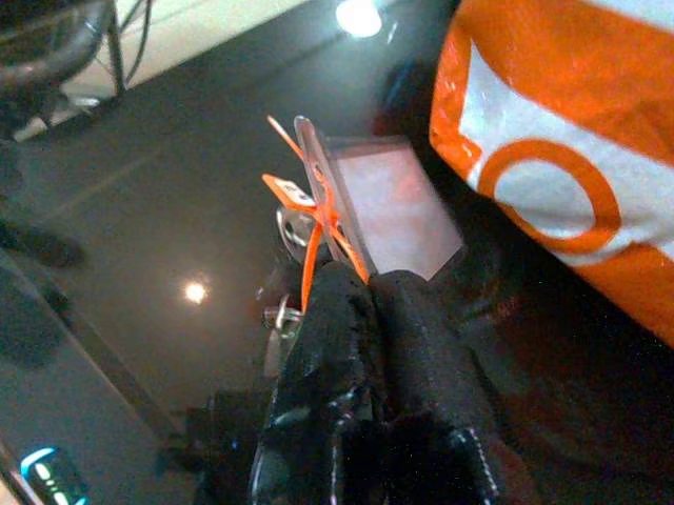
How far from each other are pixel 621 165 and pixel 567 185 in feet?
0.071

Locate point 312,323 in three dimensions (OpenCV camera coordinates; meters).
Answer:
(-0.004, 0.012, 0.070)

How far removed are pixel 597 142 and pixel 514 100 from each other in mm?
36

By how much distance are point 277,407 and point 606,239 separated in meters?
0.159

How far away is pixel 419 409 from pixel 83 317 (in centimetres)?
15.0

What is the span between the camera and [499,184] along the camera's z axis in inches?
7.31

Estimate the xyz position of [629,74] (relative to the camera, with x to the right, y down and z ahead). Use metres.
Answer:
(0.091, -0.054, 0.132)

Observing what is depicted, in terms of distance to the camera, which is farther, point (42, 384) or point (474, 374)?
point (42, 384)

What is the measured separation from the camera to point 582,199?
0.537 ft

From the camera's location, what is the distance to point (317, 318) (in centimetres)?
7.0

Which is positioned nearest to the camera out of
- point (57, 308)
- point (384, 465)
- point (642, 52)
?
point (384, 465)

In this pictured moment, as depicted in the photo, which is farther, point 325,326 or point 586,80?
point 586,80

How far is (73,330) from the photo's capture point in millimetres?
159

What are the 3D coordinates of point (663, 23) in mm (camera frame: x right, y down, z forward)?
(94, -64, 121)

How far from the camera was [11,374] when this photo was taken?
151 millimetres

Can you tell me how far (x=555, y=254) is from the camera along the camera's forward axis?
7.66 inches

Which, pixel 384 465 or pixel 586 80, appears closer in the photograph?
pixel 384 465

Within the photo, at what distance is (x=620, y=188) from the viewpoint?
0.150 metres

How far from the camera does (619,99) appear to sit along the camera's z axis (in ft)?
0.446

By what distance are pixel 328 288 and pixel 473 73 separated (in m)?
0.147

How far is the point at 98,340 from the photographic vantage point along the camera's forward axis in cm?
16.0

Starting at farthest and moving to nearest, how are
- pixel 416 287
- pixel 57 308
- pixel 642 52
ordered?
pixel 57 308 > pixel 642 52 > pixel 416 287
